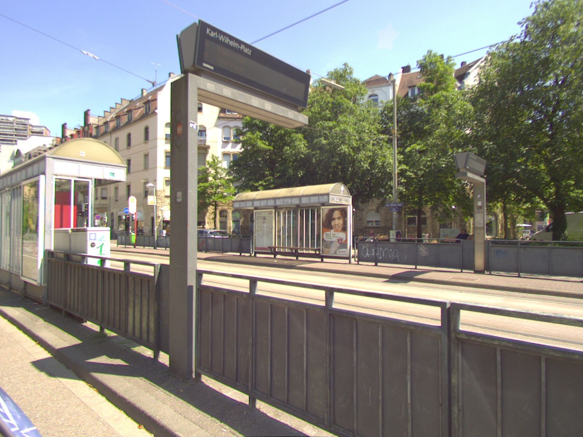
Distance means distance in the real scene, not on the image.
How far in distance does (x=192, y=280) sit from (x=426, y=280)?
21.1 ft

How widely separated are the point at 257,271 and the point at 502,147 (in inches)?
506

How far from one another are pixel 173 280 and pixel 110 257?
20.6 feet

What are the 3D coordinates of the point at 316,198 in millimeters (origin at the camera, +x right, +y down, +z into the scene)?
(879, -681, 12822)

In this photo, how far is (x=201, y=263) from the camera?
15.5 metres

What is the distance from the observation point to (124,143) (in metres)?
49.8

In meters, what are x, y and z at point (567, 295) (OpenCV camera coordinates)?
(5.77, 1.57, 7.67)

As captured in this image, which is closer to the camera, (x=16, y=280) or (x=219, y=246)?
(x=16, y=280)

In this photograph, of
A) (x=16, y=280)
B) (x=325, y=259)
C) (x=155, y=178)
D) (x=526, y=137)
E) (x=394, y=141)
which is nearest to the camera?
(x=16, y=280)

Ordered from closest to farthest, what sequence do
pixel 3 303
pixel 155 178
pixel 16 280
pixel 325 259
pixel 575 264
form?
pixel 3 303 → pixel 16 280 → pixel 575 264 → pixel 325 259 → pixel 155 178

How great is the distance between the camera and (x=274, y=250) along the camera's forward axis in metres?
15.9

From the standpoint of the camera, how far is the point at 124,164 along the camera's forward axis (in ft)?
23.7

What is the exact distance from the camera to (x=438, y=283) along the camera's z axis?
9447 mm

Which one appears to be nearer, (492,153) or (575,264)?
(575,264)

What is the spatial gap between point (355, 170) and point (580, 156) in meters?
11.2

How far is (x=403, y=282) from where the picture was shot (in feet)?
32.1

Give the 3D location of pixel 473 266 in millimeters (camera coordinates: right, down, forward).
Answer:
(5319, 1374, 10710)

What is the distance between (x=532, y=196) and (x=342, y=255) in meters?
12.1

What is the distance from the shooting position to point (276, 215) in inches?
630

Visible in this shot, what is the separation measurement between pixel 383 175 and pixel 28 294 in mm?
20498

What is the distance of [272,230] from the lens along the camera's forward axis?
15984mm

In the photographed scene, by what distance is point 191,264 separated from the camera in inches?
595

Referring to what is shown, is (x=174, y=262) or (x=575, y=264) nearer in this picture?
(x=575, y=264)
